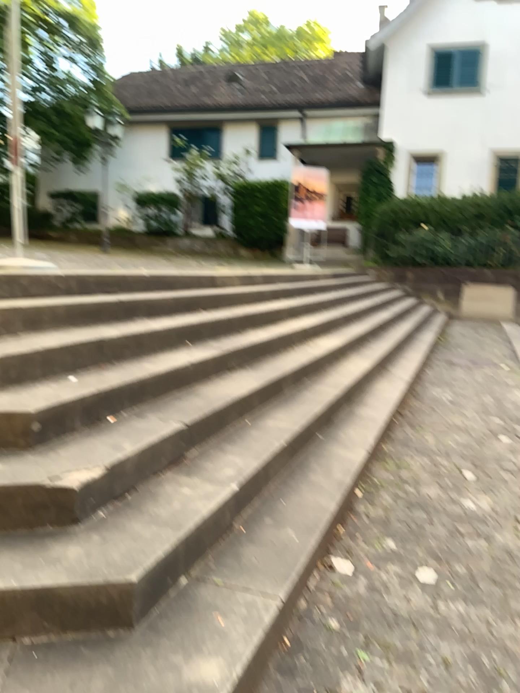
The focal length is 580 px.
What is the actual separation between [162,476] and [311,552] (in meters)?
0.66

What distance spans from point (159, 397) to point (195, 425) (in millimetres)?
235

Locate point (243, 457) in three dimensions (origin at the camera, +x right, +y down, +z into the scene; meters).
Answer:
(-0.07, 0.58, 2.86)

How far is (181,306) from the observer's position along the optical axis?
181 inches

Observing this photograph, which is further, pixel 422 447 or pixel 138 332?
pixel 422 447

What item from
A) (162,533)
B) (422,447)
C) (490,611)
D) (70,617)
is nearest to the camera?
(70,617)

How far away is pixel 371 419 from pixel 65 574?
2.83 m

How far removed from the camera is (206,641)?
1.66 meters

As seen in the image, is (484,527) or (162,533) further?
(484,527)

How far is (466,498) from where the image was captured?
3.38 meters

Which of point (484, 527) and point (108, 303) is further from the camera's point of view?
point (108, 303)

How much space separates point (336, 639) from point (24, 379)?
1.66m

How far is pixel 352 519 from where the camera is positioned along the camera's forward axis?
269cm

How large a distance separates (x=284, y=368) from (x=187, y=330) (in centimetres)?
82

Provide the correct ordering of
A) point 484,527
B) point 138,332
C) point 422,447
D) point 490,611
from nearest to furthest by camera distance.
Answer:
1. point 490,611
2. point 484,527
3. point 138,332
4. point 422,447

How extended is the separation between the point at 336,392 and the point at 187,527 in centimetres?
247

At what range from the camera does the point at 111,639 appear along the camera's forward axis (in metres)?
1.60

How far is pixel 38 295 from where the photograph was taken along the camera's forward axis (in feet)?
11.4

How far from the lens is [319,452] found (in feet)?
10.5

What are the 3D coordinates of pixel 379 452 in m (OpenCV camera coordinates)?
(0.80, 0.75, 3.85)

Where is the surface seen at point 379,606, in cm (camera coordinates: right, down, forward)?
(45, 100, 216)

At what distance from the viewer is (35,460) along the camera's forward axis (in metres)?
2.08

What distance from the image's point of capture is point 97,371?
9.51 feet
